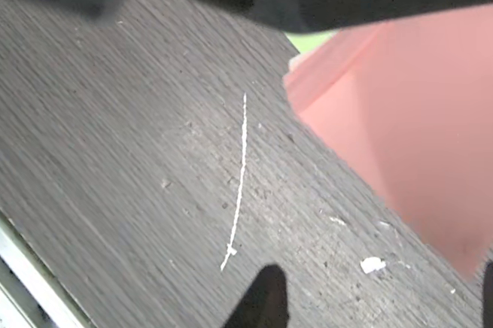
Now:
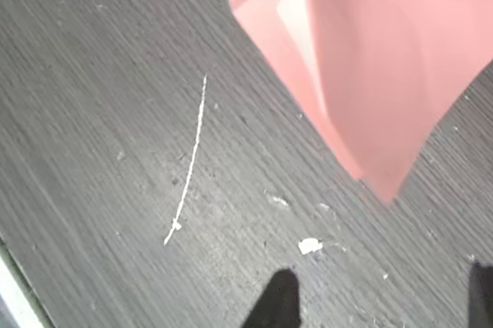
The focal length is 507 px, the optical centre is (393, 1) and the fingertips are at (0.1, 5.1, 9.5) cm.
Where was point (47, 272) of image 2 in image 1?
[103, 303]
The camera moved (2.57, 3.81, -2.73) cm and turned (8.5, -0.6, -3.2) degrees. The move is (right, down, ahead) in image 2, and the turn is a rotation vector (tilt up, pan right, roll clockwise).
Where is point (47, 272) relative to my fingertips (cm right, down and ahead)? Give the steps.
Match in image 1: (103, 303)
Lens distortion: small
Without the rotation = (103, 303) rotated by (-8.5, 0.6, 3.2) degrees = (59, 394)
Shift in y = 394 − 272 = 122 px
Pixels from centre = 394 − 1 = 393 px
Depth = (focal length × move down − pixels from centre × move ahead) ÷ shift = (507 × 3.81 − 393 × (-2.73)) ÷ 122 = (1931.67 − (-1072.89)) ÷ 122 = 3004.56 ÷ 122 = 24.6 cm
Right of the camera ≈ -16.8 cm
Down from the camera ≈ 12.3 cm
Offset = (right, down, depth) − fingertips = (-16.8, 12.3, 24.6) − (0.1, 5.1, 9.5) = (-16.9, 7.2, 15.1) cm
If I closed now, would that point be between the fingertips? no
